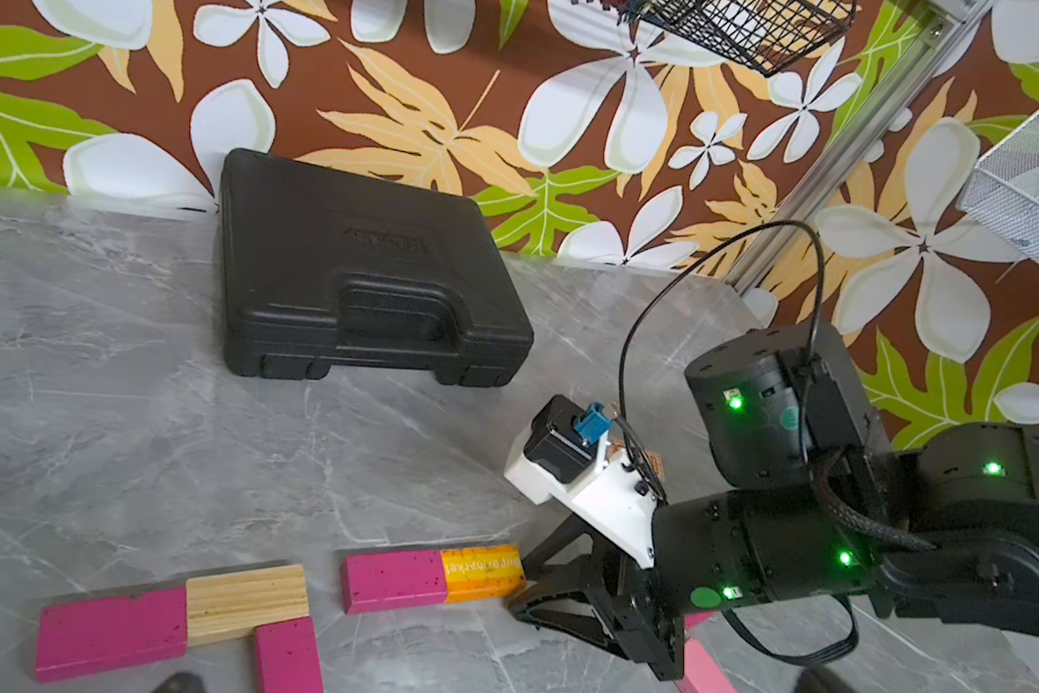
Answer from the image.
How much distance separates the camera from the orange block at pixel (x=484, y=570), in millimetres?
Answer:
383 mm
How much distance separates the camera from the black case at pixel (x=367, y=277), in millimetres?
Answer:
440 mm
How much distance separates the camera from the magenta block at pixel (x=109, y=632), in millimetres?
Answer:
278 mm
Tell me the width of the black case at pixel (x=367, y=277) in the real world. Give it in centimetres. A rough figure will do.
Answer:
23 cm
